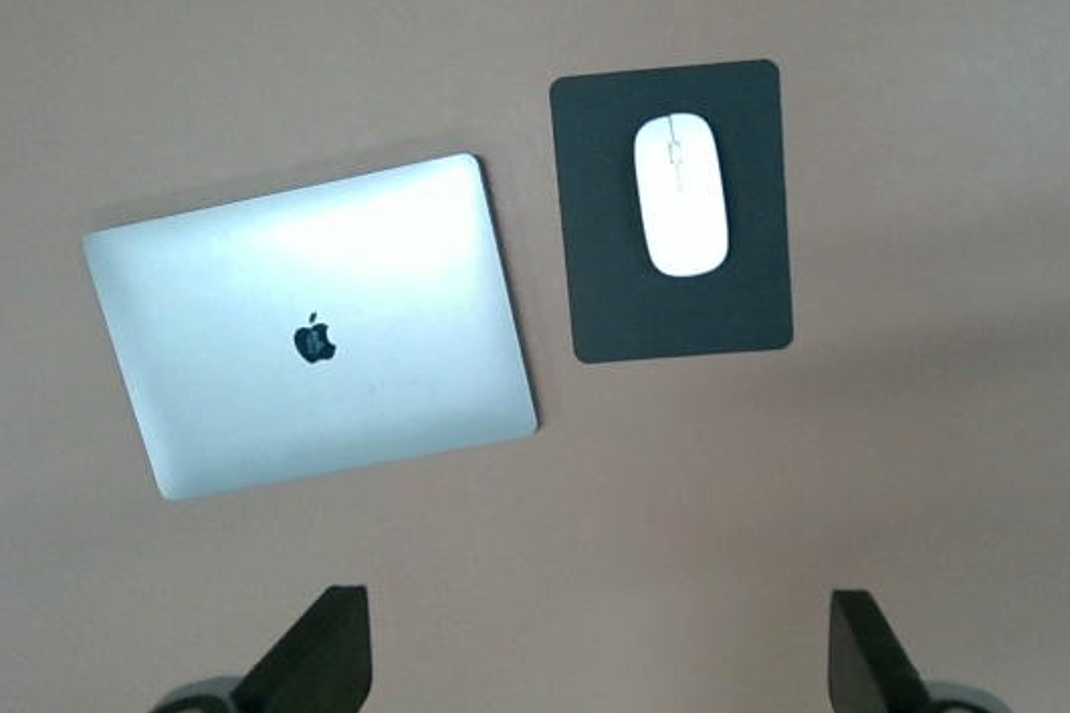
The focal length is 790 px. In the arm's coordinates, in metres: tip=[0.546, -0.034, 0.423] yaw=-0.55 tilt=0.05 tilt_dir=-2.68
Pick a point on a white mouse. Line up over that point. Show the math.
White mouse: pixel (681, 196)
Going straight down, the gripper lands at: (649, 344)
Offset right in the image ≈ 0.025 m
Offset up in the image ≈ 0.108 m
Image right, in the arm's axes = (cos(yaw), sin(yaw)) = (cos(-0.55), sin(-0.55)) = (0.853, -0.523)
Image up, in the arm's axes = (-sin(yaw), cos(yaw)) = (0.523, 0.853)
Move = offset right * image right + offset up * image up = 0.025 * (0.853, -0.523) + 0.108 * (0.523, 0.853) = (0.078, 0.079) m
Target = tip + move = (0.546, -0.034) + (0.078, 0.079) = (0.624, 0.045) m
Distance to move = sqrt(0.078^2 + 0.079^2) = 0.111 m
Lined up before moving (within 0.02 m)? 0.111 >= 0.02, so no
